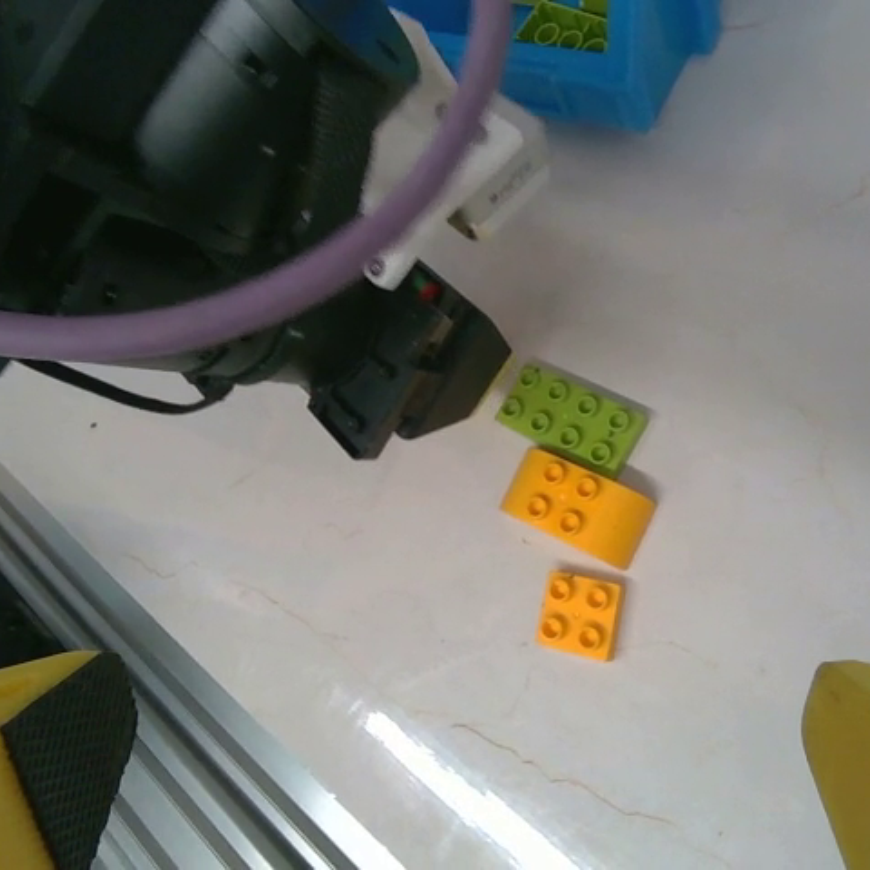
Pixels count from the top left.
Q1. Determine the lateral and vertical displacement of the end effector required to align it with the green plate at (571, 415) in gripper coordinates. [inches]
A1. right by 1.9 inches, down by 2.5 inches

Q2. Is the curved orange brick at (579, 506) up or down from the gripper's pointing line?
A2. down

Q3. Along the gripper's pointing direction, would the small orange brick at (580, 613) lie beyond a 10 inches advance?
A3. no

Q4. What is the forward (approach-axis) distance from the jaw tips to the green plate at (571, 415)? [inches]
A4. about 8.7 inches

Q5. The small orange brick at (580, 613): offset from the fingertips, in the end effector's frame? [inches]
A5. right by 1.9 inches, down by 5.0 inches, forward by 6.4 inches

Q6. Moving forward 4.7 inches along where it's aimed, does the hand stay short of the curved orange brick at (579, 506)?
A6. yes

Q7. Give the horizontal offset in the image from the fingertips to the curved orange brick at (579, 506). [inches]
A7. right by 1.9 inches

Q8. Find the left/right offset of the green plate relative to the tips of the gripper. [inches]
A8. right by 1.9 inches

